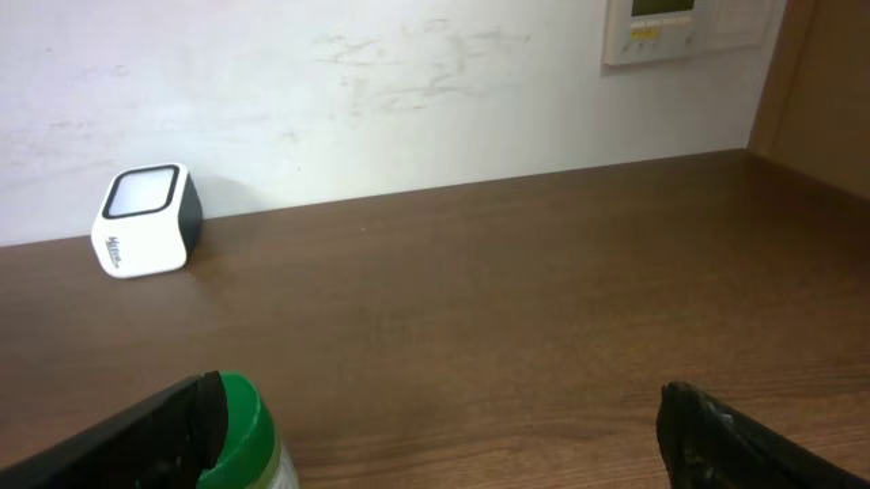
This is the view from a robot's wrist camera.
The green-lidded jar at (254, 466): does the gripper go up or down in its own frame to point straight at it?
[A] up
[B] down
B

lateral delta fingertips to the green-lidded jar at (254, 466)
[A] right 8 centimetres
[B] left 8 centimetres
B

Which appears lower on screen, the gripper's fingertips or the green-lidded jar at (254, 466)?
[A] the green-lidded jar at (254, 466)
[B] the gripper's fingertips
A

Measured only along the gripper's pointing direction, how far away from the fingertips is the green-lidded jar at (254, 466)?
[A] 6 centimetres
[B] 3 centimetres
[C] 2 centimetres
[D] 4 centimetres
A

